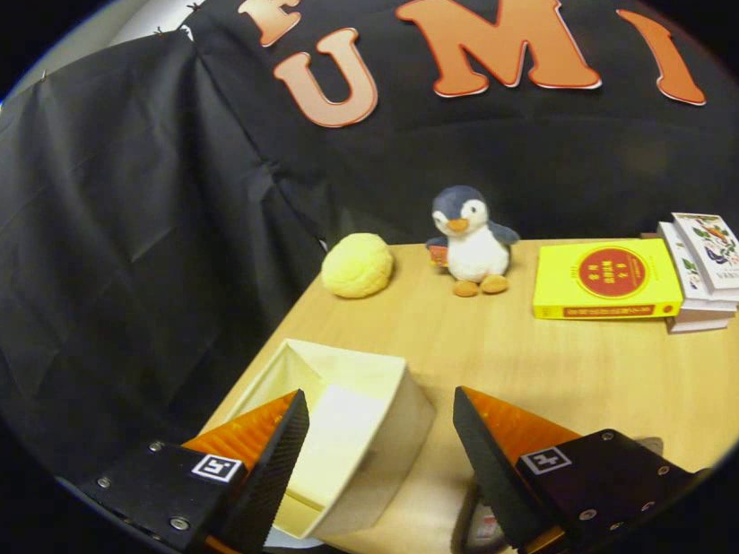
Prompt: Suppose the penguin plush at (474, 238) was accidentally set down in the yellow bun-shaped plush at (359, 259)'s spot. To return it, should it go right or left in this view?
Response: right

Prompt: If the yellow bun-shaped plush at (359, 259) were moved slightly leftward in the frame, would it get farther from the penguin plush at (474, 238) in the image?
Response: yes

